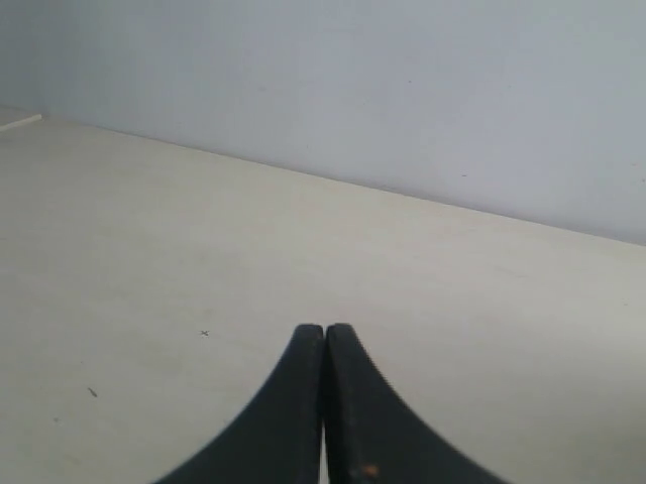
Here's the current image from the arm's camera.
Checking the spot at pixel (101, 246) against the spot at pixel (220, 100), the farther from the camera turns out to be the spot at pixel (220, 100).
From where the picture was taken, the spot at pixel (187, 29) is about 78.6cm away.
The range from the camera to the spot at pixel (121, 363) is 44.3cm.
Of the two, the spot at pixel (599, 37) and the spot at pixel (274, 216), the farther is the spot at pixel (274, 216).
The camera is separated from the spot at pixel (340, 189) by 76.5cm.
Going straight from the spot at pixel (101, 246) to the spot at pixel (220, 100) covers 33.6cm.
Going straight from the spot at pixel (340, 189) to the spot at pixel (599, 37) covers 38.0cm.
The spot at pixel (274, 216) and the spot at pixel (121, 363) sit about 29.7cm from each other.
